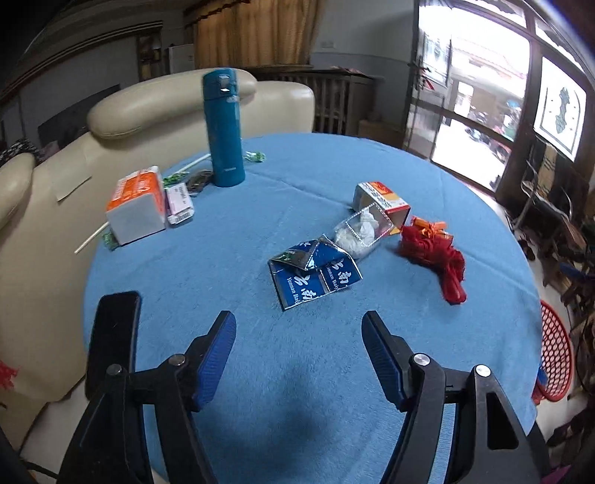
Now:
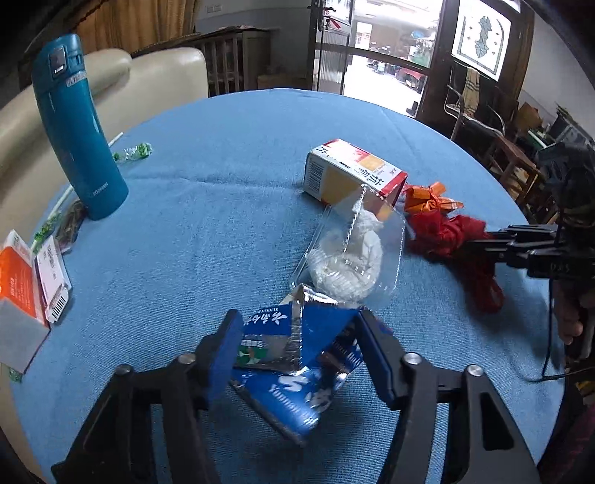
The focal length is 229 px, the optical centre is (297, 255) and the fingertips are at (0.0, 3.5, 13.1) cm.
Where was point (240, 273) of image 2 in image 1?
[300, 233]
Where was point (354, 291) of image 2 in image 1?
[352, 248]
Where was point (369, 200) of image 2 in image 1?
[373, 210]
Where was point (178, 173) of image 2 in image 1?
[281, 179]
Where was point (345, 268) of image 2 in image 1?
[350, 236]
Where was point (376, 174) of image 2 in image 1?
[389, 202]
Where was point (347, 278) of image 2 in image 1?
[350, 241]
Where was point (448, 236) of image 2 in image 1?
[423, 245]
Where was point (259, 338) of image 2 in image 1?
[295, 250]
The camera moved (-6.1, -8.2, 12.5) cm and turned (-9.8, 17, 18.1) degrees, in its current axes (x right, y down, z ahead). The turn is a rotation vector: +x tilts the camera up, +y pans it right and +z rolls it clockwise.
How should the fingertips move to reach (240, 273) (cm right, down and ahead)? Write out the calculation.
In image 1: (300, 233)
Lens distortion: small
Corrected for the turn = (300, 233) rotated by (9.8, -17, -18.1) degrees = (216, 202)
Shift in y = 202 − 273 = -71 px
Pixels from centre = 202 − 255 = -53 px
Depth = (focal length × move down − pixels from centre × move ahead) / shift = (229 × (-8.2) − (-53) × 12.5) / (-71) = (-1877.8 − (-662.5)) / (-71) = -1215.3 / (-71) = 17.1 cm
Right of the camera = (x − centre x) × depth / focal length = (240 − 297) × 17.1 / 229 = -4.3 cm
Down from the camera = (y − centre y) × depth / focal length = (273 − 255) × 17.1 / 229 = 1.3 cm
Offset = (right, down, depth) − fingertips = (-4.3, 1.3, 17.1) − (0.0, 3.5, 13.1) = (-4.3, -2.2, 4.0) cm
Between the fingers? no
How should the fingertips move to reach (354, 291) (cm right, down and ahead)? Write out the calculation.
In image 1: (352, 248)
Lens distortion: small
Corrected for the turn = (352, 248) rotated by (9.8, -17, -18.1) degrees = (273, 203)
Shift in y = 203 − 291 = -88 px
Pixels from centre = 203 − 255 = -52 px
Depth = (focal length × move down − pixels from centre × move ahead) / shift = (229 × (-8.2) − (-52) × 12.5) / (-88) = (-1877.8 − (-650)) / (-88) = -1227.8 / (-88) = 14.0 cm
Right of the camera = (x − centre x) × depth / focal length = (354 − 297) × 14.0 / 229 = 3.5 cm
Down from the camera = (y − centre y) × depth / focal length = (291 − 255) × 14.0 / 229 = 2.2 cm
Offset = (right, down, depth) − fingertips = (3.5, 2.2, 14.0) − (0.0, 3.5, 13.1) = (3.5, -1.3, 0.9) cm
Between the fingers? maybe
